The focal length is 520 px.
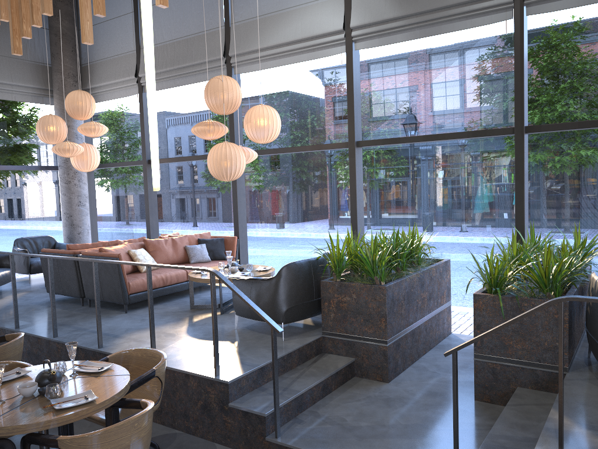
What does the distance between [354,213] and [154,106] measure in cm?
448

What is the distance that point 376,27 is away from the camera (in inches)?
254

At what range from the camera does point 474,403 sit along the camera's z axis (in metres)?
4.25

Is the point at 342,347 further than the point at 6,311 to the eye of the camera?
No

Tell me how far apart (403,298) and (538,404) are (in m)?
1.57

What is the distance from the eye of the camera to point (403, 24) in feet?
20.5

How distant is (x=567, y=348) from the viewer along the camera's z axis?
3.89m

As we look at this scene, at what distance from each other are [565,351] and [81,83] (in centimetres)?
936

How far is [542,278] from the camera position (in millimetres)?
4124

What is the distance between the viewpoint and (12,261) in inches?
226

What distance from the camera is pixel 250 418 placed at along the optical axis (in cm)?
389

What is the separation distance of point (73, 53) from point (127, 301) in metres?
5.69

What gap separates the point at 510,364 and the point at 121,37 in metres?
8.33

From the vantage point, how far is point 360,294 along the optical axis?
4844 mm

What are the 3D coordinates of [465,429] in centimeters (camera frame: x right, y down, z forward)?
(123, 151, 382)

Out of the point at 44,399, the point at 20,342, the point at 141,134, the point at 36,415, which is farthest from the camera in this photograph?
the point at 141,134

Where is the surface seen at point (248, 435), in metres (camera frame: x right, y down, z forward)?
(-0.38, 1.59, 3.91)

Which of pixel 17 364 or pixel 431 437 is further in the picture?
pixel 17 364

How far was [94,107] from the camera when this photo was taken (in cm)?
841

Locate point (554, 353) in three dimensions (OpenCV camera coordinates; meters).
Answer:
(1.94, 0.98, 3.94)

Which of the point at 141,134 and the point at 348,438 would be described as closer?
the point at 348,438

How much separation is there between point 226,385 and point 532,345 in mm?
2390

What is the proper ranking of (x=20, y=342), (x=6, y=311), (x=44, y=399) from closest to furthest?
(x=44, y=399) → (x=20, y=342) → (x=6, y=311)
